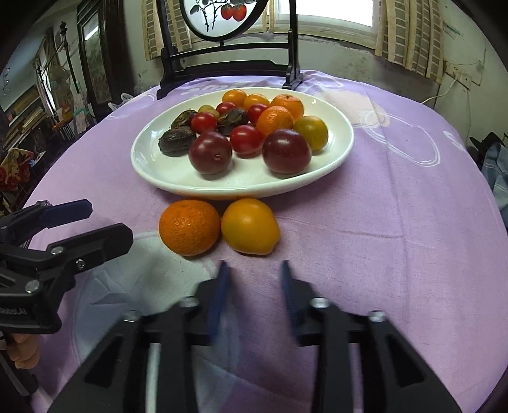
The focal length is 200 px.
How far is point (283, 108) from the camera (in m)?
0.183
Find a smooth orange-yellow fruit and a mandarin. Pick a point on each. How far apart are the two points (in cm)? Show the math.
Smooth orange-yellow fruit: at (249, 226), depth ≈ 12.1 cm
Mandarin: at (189, 227), depth ≈ 12.0 cm
Difference across the image ≈ 3.9 cm
Depth difference = 12.1 − 12.0 = 0.1 cm
Straight-line distance = √(difference across the image² + depth difference²) = √(3.9² + 0.1²) = 3.9 cm
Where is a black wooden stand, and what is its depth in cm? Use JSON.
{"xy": [229, 68], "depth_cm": 37.3}
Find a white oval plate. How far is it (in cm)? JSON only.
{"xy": [241, 187], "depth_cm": 12.5}
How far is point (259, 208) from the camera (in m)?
0.126
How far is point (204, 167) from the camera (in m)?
0.161
